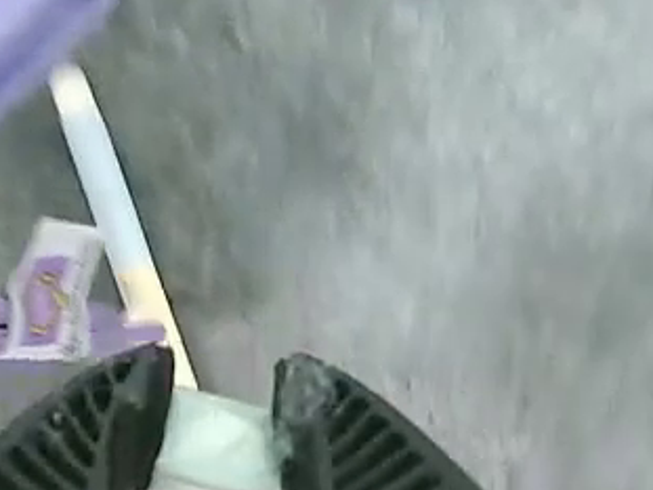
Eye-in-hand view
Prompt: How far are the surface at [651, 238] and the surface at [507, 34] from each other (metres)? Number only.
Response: 0.074

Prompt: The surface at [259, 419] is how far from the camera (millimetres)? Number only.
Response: 126

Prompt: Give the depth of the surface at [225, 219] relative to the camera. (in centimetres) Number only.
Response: 28.6

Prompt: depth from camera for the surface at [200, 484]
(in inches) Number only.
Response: 4.6

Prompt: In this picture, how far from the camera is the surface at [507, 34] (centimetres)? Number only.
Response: 28.9

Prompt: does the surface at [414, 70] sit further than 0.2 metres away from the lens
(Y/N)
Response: Y.

